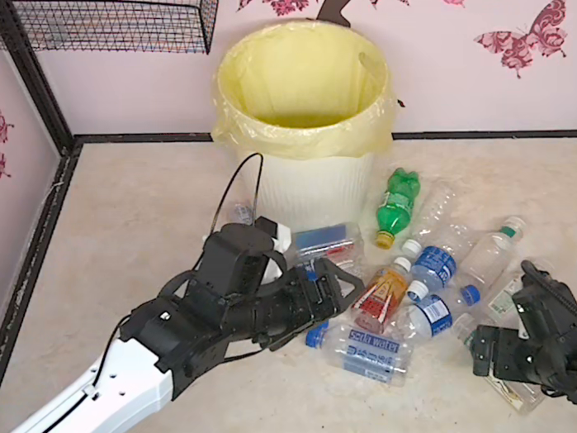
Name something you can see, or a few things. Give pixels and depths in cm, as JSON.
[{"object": "green bottle near bin", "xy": [401, 188], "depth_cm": 109.3}, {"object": "clear unlabelled crumpled bottle", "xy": [437, 216], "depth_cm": 104.7}, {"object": "soda water labelled bottle", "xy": [373, 356], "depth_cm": 87.4}, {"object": "yellow plastic bin liner", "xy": [289, 90], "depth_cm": 107.9}]
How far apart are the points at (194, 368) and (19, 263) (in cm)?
70.7
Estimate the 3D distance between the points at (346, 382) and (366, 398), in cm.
3.9
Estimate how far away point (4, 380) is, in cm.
90.7
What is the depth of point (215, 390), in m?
0.906
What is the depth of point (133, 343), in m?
0.531
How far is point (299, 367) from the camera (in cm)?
92.3
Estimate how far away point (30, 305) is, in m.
0.994
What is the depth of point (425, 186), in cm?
115.3
